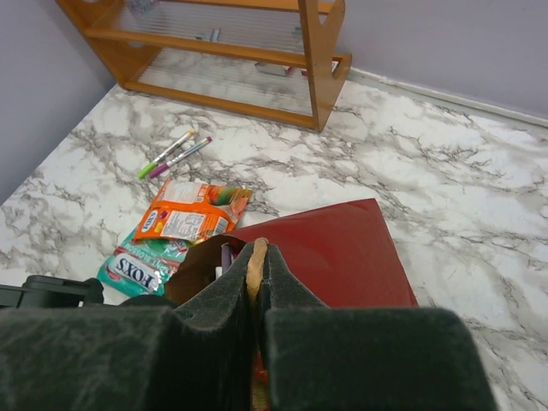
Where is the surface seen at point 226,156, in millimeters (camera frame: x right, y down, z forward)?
(-94, -98, 647)

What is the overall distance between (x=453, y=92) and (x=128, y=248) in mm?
641

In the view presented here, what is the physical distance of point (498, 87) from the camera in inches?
22.40

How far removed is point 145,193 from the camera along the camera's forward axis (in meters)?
0.643

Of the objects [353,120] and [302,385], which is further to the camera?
[353,120]

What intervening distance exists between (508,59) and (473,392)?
2.149 feet

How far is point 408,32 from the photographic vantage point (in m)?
0.573

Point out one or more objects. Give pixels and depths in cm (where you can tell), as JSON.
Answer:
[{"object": "orange packet", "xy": [184, 217], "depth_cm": 54.4}, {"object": "teal packet", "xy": [141, 269], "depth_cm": 53.0}, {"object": "bag", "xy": [333, 247]}]

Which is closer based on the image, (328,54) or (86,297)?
(86,297)

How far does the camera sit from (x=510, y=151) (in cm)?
54.5

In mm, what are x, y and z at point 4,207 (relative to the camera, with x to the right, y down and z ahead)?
(-565, 1, 694)

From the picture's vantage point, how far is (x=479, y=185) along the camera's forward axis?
1.734ft

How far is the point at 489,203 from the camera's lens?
1.679 feet

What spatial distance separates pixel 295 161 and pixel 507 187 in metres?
0.341

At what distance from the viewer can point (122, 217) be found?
2.054 feet

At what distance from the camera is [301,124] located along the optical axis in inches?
24.89

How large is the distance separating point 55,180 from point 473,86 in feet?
2.752

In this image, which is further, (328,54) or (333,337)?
(328,54)
